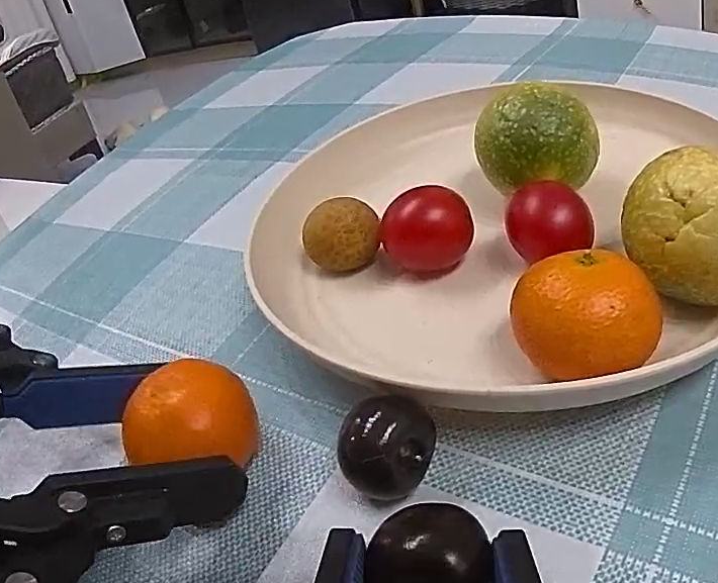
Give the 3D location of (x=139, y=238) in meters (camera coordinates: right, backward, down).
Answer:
(-0.118, -0.318, -0.031)

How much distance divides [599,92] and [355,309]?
0.156 meters

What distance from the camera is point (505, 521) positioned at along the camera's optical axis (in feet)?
0.463

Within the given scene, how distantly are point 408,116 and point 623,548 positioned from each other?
0.217 meters

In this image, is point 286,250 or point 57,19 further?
point 57,19

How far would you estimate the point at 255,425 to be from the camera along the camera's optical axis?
17.1cm

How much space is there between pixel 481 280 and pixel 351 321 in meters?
0.046

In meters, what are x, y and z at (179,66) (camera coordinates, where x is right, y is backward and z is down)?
(-0.852, -2.718, -1.083)

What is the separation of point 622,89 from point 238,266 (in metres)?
0.188

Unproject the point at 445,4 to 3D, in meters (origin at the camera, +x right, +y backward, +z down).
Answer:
(0.242, -1.778, -0.905)

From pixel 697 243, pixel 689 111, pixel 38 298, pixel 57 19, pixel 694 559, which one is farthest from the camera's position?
pixel 57 19

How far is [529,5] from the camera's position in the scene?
160.7 centimetres

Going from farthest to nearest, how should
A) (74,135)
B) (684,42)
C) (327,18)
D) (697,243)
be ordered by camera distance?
1. (327,18)
2. (74,135)
3. (684,42)
4. (697,243)

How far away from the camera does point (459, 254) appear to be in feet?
0.682

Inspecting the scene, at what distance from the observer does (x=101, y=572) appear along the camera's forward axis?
6.30 inches

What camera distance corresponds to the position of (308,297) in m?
0.220

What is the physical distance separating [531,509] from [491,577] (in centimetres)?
4.1

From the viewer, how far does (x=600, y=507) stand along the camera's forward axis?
137mm

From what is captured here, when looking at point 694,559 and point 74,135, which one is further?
point 74,135

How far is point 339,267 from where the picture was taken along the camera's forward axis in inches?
8.83

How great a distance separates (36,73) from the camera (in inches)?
59.01

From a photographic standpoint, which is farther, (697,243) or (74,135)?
(74,135)

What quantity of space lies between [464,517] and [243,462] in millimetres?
74
